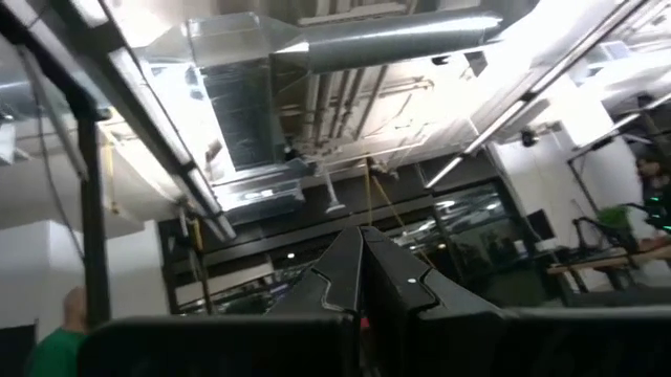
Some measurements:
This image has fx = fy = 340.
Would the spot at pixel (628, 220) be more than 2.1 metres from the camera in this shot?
yep
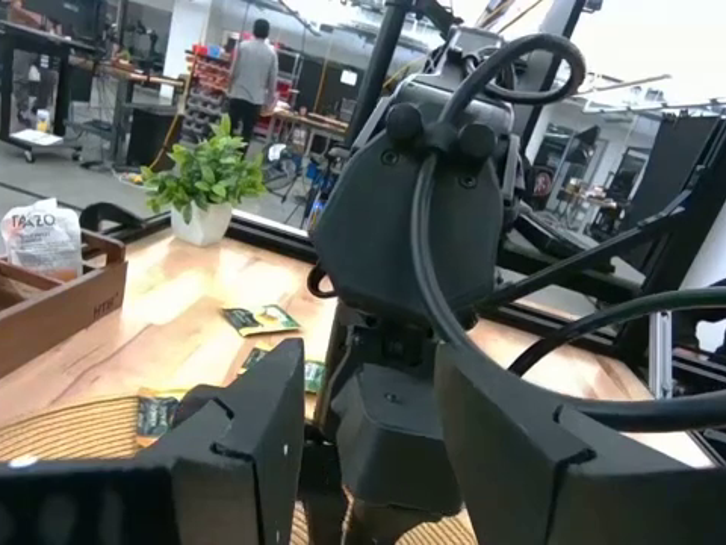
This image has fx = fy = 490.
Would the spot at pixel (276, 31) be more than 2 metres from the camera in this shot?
yep
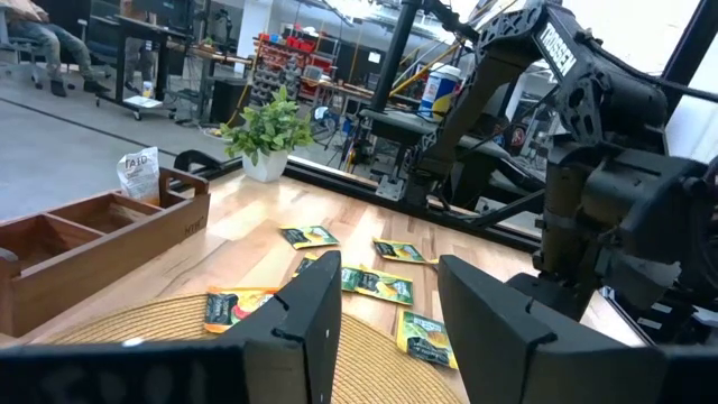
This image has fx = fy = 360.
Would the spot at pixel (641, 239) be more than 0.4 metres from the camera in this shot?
nope
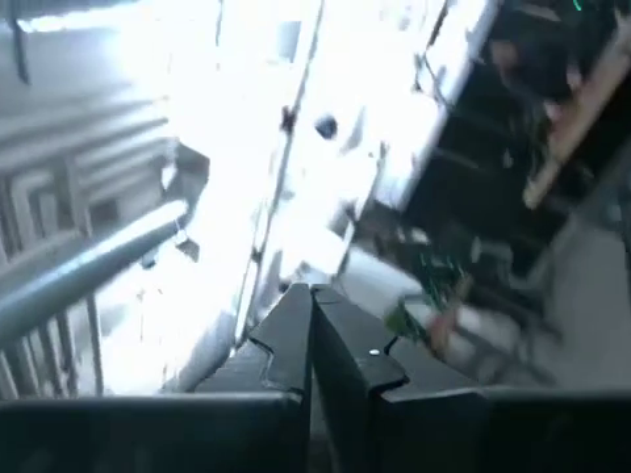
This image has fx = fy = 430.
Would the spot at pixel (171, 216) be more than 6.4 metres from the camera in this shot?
nope
